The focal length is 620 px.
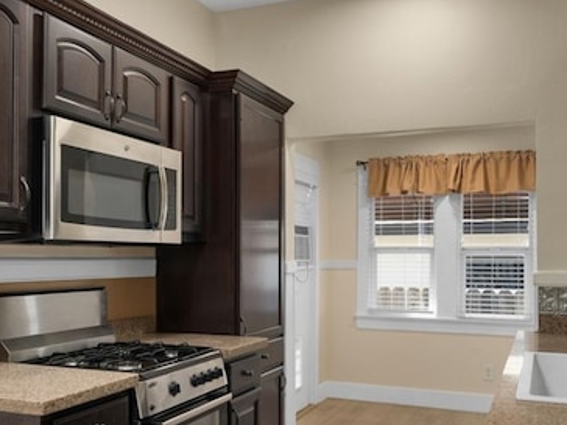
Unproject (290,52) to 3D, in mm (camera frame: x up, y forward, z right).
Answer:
(952, 3764, 41)

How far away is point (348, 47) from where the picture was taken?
3.62 m

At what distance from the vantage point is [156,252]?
334cm

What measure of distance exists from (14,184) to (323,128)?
1.99 metres

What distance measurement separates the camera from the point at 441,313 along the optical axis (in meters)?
5.33

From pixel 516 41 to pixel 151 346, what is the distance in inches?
94.2

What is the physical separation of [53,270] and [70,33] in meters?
0.98

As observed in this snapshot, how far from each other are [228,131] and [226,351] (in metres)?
1.16

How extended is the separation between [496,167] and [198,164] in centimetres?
291

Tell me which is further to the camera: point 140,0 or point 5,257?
point 140,0

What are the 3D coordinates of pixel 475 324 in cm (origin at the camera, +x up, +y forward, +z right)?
(-95, 517, 162)

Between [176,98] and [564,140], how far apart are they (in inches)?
76.6

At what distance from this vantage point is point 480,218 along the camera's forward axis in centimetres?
531

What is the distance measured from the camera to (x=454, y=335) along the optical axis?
206 inches

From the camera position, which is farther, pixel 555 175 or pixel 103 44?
pixel 555 175

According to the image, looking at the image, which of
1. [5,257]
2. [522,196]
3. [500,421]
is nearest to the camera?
[500,421]

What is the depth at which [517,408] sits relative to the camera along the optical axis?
148 cm

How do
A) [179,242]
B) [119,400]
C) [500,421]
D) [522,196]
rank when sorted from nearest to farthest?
[500,421]
[119,400]
[179,242]
[522,196]

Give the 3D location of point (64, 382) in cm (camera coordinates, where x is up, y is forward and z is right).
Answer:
(-54, 194, -70)

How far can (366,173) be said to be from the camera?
5.61 meters

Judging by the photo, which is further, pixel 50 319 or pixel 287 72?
pixel 287 72

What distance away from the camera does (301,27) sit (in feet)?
12.3

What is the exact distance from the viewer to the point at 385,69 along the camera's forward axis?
11.6ft
